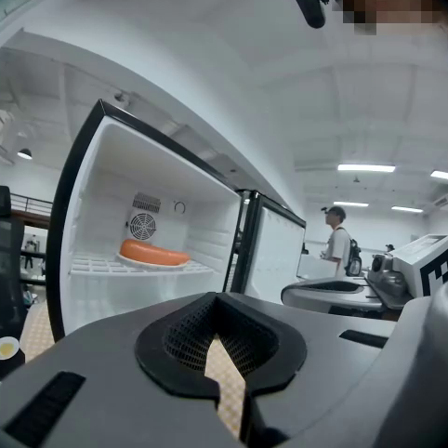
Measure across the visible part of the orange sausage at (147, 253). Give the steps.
Physical size ≈ 15.2 cm
Edges: (121, 246), (183, 264)
Size in pixels = sqrt((183 - 121)^2 + (264 - 246)^2) = 65 px
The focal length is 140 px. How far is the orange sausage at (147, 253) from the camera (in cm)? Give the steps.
Distance from the camera = focal length * physical size / size in pixels = 140 * 15.2 / 65 = 32.7 cm
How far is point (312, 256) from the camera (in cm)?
135.3
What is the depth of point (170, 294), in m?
0.497
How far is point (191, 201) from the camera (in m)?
0.524
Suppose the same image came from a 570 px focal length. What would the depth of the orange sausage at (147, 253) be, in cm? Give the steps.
Distance from the camera = focal length * physical size / size in pixels = 570 * 15.2 / 65 = 133.3 cm
